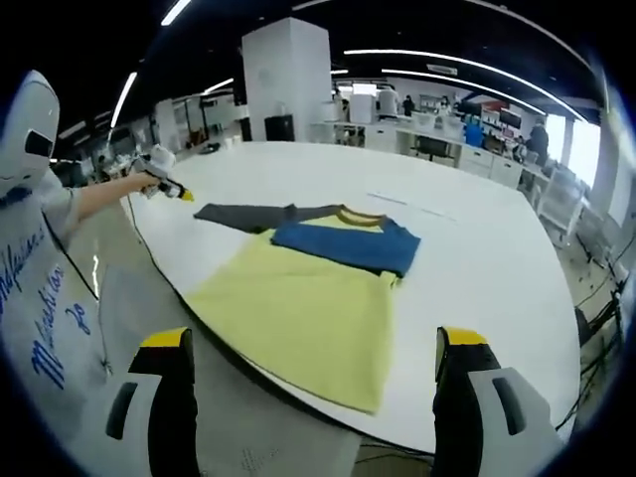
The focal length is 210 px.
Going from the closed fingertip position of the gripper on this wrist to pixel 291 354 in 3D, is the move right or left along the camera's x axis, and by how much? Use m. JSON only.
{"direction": "left", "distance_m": 0.043}

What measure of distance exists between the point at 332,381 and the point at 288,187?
628mm

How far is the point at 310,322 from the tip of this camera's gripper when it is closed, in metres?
0.194

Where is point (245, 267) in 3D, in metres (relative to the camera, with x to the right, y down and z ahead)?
(-0.138, 0.059, 0.411)

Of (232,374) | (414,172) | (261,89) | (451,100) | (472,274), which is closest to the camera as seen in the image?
(232,374)

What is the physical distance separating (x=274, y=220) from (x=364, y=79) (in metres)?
7.119

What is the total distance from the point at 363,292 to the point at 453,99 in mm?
7438

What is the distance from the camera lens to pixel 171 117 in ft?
14.553

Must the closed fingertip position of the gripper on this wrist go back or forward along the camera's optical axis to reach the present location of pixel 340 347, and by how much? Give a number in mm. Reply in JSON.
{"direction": "forward", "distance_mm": 141}

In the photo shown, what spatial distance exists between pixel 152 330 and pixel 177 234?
33.1cm

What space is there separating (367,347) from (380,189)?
551 millimetres

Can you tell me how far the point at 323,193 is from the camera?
26.39 inches

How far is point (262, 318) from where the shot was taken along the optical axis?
0.315m

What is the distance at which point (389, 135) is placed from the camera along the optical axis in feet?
7.067

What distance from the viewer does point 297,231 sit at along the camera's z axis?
0.498m

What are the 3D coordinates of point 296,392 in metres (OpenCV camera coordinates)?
(-0.022, 0.199, 0.220)

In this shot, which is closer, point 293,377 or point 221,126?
point 293,377

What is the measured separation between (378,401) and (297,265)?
0.284 m

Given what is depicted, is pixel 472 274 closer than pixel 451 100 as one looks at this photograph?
Yes

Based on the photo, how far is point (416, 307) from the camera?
310 mm

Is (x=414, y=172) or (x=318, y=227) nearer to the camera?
(x=318, y=227)

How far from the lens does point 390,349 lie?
0.254 metres

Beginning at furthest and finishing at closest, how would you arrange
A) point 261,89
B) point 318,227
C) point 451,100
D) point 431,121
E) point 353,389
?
point 451,100, point 261,89, point 431,121, point 318,227, point 353,389

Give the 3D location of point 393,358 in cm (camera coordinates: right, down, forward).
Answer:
(11.1, 16.7, 24.6)

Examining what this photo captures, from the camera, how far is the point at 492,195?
25.50 inches

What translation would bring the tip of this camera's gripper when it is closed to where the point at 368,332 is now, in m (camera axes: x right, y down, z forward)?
(0.069, 0.083, 0.154)

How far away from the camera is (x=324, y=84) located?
9.133 feet
